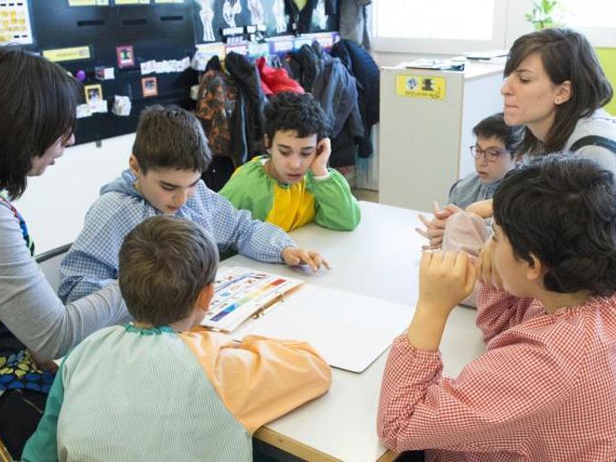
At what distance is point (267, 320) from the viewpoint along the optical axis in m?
1.49

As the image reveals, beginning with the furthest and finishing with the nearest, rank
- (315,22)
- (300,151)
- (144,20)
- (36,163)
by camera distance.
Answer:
(315,22) > (144,20) > (300,151) > (36,163)

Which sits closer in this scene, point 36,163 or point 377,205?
point 36,163

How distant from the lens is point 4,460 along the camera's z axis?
1.06 metres

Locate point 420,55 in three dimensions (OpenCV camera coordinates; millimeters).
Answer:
(767, -1197, 4531)

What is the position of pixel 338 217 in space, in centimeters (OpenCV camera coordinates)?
(10, -4, 213)

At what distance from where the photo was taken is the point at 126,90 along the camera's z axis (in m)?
3.32

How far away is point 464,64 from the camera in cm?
340

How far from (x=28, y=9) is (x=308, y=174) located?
60.4 inches

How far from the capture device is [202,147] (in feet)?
5.65

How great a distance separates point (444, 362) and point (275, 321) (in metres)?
0.39

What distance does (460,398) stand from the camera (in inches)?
38.9

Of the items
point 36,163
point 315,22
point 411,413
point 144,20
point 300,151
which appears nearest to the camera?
point 411,413

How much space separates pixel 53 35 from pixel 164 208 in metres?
1.65

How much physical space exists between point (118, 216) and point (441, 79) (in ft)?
6.64

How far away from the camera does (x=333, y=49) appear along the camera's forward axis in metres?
4.54

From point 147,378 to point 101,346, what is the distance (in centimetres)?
12

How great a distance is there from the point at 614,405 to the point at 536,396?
0.14 meters

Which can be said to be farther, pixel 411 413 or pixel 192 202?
pixel 192 202

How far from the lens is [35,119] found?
4.27ft

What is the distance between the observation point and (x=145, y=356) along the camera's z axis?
42.4 inches

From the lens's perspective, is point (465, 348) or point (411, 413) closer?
point (411, 413)

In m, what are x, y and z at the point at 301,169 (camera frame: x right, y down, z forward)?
(-0.02, -0.20, 2.18)
